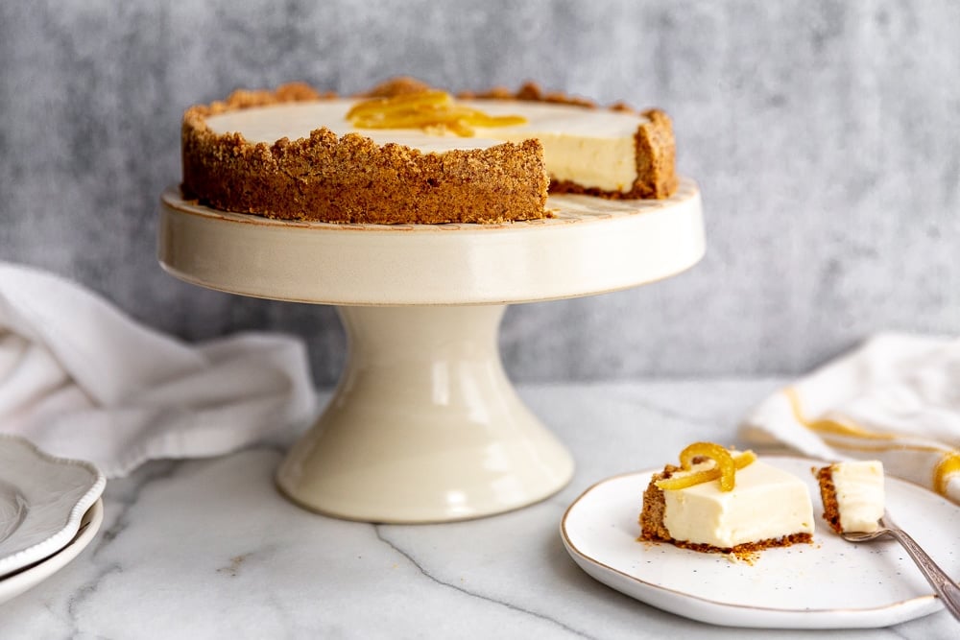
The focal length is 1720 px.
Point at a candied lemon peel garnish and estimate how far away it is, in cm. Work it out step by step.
Pixel: (425, 113)
Edges: (348, 111), (525, 121)
Span in the image = sqrt((525 - 348)**2 + (121 - 111)**2) = 177 px
True span ~ 9.0 cm
Distance = focal length * true span / span in the image = 1720 * 9.0 / 177 = 87.5 cm
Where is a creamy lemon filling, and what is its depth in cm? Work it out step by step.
Pixel: (552, 126)
Edges: (206, 118), (633, 145)
Span in the image = sqrt((633 - 206)**2 + (145 - 118)**2) = 428 px
True span ~ 21.8 cm
Distance = focal length * true span / span in the image = 1720 * 21.8 / 428 = 87.6 cm
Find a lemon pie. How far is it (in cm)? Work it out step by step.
Pixel: (420, 155)
Edges: (185, 155), (673, 152)
Span in the image = sqrt((673 - 185)**2 + (155 - 152)**2) = 488 px
True span ~ 23.7 cm
Distance = focal length * true span / span in the image = 1720 * 23.7 / 488 = 83.5 cm
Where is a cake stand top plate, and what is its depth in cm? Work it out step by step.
Pixel: (435, 252)
Edges: (162, 260), (704, 248)
Span in the image = sqrt((704 - 162)**2 + (260 - 248)**2) = 542 px
True span ~ 24.7 cm
Distance = focal length * true span / span in the image = 1720 * 24.7 / 542 = 78.4 cm
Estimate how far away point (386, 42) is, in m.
1.05
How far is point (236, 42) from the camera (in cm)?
104.5
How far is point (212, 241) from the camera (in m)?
0.81
